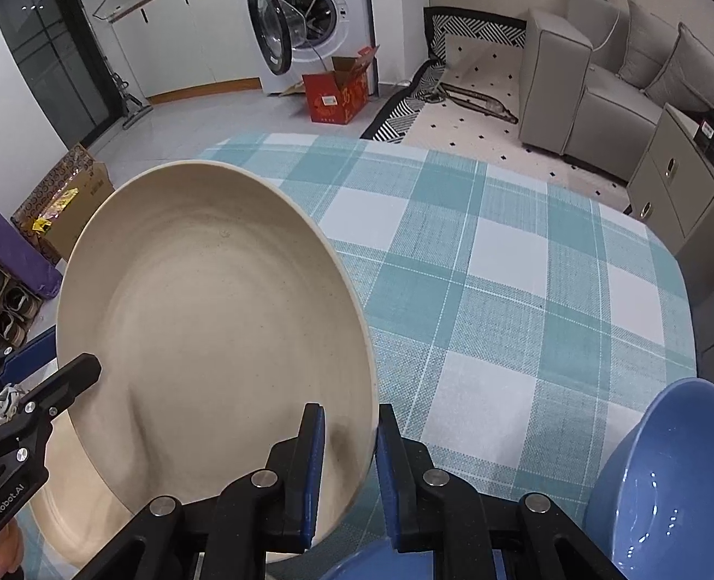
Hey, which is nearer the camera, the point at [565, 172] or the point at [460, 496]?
point at [460, 496]
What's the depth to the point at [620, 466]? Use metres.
0.125
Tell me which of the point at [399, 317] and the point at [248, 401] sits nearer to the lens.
point at [248, 401]
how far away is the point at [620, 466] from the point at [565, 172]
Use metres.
1.248
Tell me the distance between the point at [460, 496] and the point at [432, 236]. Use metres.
0.272
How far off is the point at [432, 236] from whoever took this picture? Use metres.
0.313
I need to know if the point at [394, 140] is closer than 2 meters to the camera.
yes
